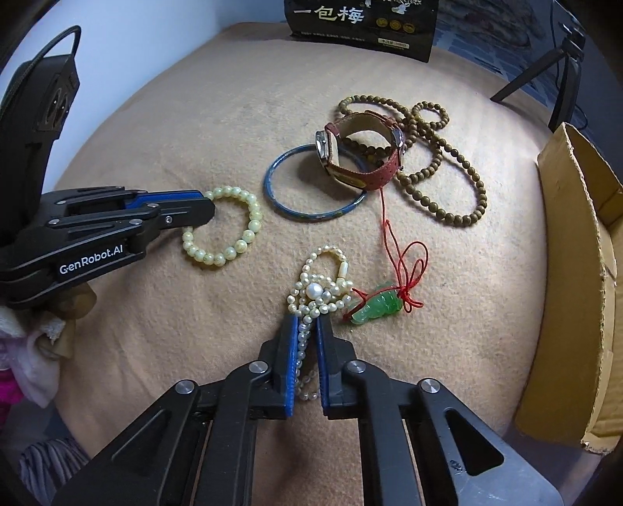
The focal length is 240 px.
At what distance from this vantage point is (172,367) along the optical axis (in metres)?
0.12

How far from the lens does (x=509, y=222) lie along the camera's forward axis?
12.7 centimetres

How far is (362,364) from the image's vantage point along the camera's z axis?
0.08 meters

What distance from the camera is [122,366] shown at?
119mm

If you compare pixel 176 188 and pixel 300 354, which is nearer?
pixel 300 354

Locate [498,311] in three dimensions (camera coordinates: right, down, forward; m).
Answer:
(0.116, 0.032, 0.107)

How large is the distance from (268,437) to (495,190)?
22.6 cm

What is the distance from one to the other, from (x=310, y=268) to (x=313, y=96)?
0.18 meters

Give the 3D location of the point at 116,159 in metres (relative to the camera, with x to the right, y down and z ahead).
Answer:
(-0.235, -0.123, 0.207)

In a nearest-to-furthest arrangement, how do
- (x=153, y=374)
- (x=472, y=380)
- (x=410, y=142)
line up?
(x=472, y=380) → (x=153, y=374) → (x=410, y=142)

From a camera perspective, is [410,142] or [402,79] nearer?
[410,142]

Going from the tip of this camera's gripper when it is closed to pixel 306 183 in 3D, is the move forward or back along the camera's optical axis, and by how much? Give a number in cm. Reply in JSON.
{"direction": "forward", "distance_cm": 2.4}

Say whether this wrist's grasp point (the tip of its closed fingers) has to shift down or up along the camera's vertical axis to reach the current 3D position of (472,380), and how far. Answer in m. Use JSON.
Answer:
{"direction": "down", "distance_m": 0.031}

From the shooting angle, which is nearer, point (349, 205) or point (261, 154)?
point (349, 205)

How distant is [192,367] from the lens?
0.12 meters

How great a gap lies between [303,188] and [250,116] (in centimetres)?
10.8

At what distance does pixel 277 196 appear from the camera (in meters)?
0.15

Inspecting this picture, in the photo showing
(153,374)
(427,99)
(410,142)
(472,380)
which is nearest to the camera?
(472,380)

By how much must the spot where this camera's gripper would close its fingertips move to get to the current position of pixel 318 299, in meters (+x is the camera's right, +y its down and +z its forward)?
(0.005, -0.016, -0.009)

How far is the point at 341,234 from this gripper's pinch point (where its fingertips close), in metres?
0.05

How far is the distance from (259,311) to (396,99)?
22.6 centimetres

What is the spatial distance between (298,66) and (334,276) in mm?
273

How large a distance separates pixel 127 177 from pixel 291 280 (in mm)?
212

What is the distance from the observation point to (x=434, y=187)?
0.470ft

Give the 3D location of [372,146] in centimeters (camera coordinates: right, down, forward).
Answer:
(4.8, -8.2, 15.7)

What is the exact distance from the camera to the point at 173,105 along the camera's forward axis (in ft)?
0.76

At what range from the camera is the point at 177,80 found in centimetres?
27.0
